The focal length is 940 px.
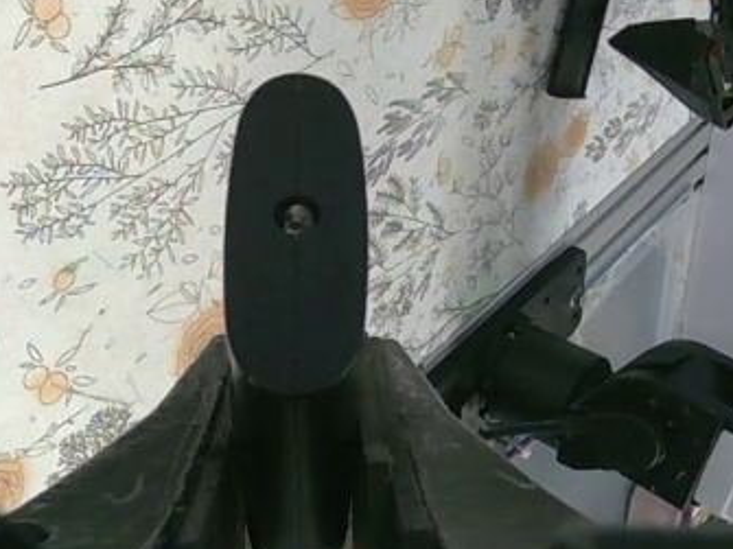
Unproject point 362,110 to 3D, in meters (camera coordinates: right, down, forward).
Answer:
(-0.003, -0.073, 0.417)

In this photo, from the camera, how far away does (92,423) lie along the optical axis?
0.357 m

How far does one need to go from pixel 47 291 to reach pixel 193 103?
8.5 centimetres

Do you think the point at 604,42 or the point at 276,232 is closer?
the point at 276,232

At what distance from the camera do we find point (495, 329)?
1.890ft

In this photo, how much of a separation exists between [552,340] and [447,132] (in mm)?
164

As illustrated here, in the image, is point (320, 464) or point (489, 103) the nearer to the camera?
point (320, 464)

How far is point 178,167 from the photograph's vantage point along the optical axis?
346 millimetres

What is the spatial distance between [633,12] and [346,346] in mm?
554

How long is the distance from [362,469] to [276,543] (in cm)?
3.1

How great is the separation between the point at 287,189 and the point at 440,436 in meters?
0.031

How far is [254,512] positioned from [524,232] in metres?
0.482

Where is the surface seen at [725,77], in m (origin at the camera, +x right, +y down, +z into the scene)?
(0.177, -0.098, 0.468)

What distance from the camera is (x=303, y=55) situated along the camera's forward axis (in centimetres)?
37.7

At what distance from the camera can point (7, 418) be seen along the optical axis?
325 millimetres

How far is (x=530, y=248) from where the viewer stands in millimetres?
598

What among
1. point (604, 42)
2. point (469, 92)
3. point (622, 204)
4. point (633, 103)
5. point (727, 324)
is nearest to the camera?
point (469, 92)

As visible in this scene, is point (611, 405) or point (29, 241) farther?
point (611, 405)

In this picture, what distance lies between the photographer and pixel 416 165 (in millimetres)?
466

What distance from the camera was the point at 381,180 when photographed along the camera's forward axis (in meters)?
0.448

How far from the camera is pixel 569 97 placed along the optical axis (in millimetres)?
555

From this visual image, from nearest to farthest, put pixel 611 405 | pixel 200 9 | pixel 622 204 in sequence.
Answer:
1. pixel 200 9
2. pixel 611 405
3. pixel 622 204

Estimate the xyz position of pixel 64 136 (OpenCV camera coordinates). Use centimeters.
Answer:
(-9.9, -4.5, 30.2)
